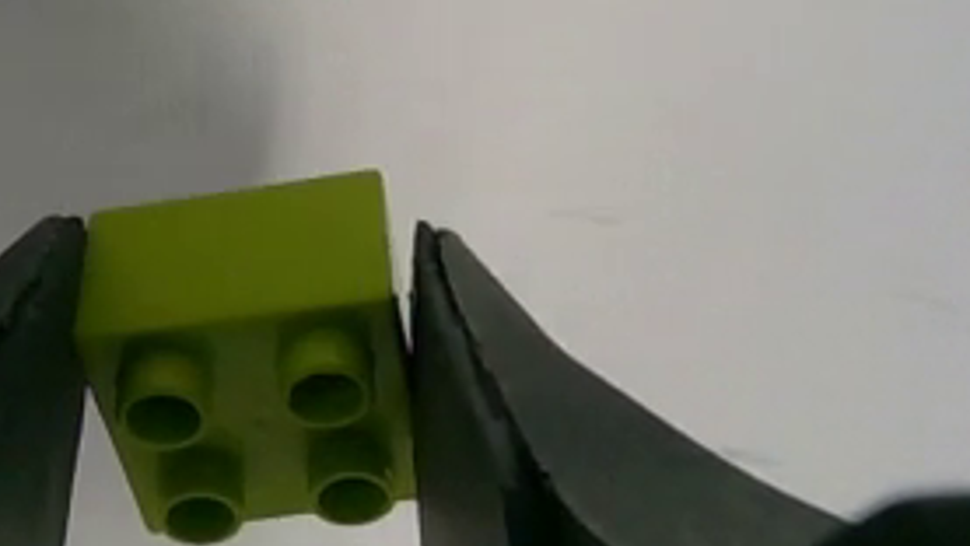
Width-wise, the lime green lego comes in at 30 millimeters.
